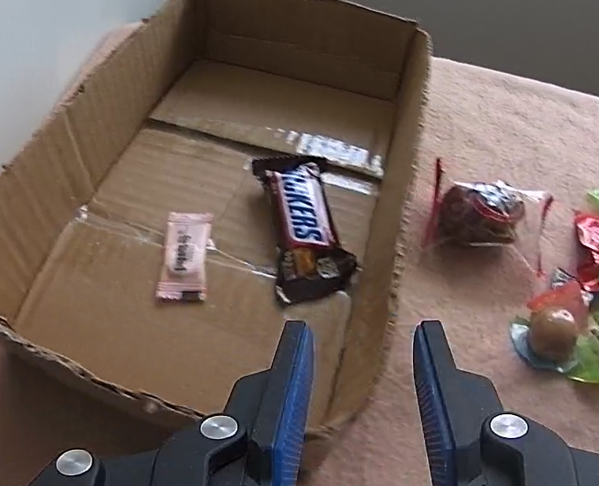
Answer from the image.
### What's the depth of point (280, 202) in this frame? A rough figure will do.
0.23 meters.

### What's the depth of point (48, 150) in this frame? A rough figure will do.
0.20 meters.

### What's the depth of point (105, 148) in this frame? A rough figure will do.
0.25 meters.

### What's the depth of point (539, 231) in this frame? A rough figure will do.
0.26 meters.

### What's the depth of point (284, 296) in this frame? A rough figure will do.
0.22 meters.

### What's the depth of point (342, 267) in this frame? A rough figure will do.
0.23 meters.

